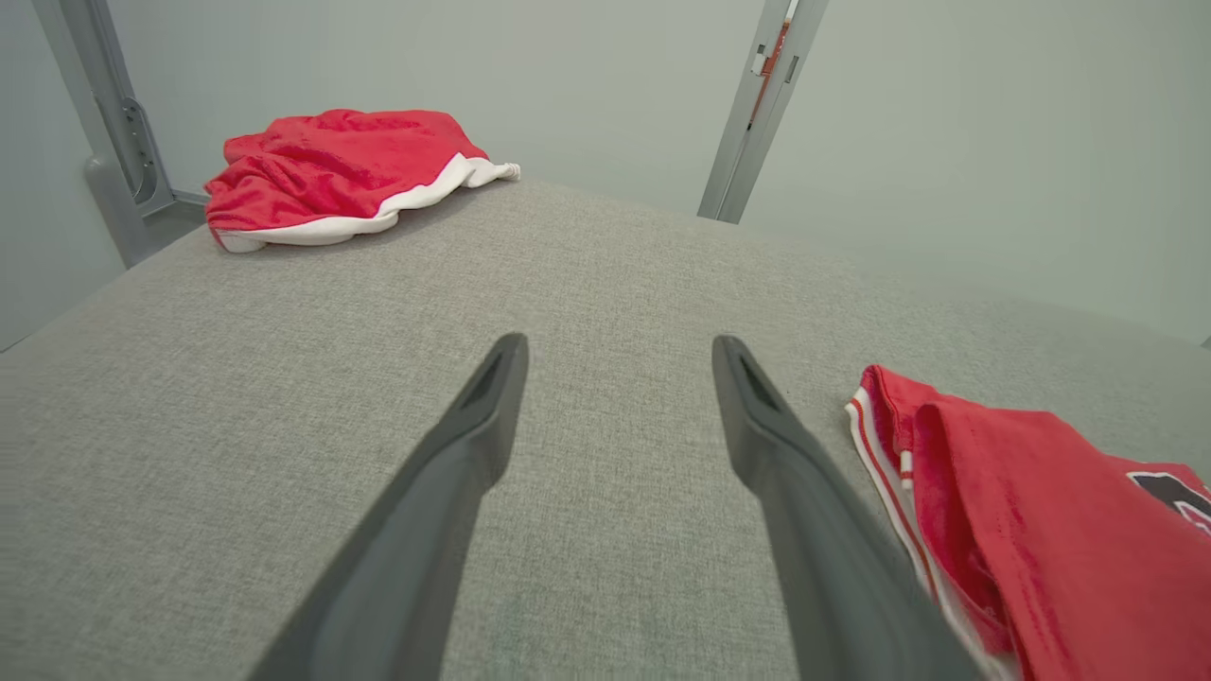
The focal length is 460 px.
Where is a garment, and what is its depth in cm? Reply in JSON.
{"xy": [317, 185], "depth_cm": 30.8}
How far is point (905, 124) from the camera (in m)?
0.651
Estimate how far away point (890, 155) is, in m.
0.677
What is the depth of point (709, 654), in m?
0.157
